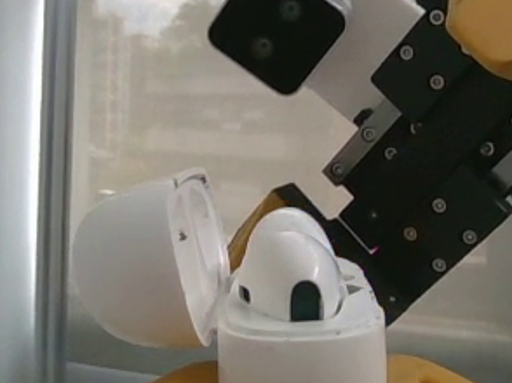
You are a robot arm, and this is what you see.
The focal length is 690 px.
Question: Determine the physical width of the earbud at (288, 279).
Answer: About 1.2 cm across.

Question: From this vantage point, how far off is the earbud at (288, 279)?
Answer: I'd estimate 7.9 cm.

